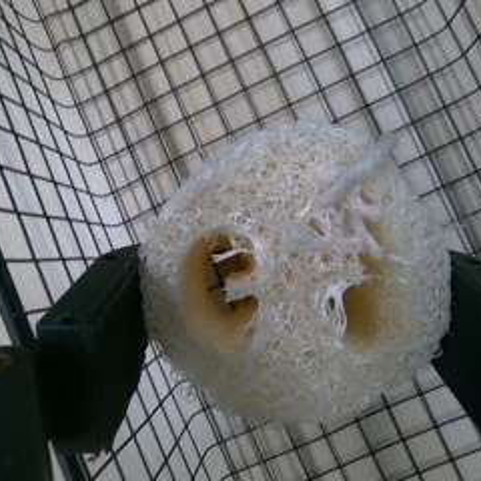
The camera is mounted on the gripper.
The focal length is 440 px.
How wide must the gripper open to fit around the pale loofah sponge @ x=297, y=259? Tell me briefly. The true width of the pale loofah sponge @ x=297, y=259 is 5.2 cm.
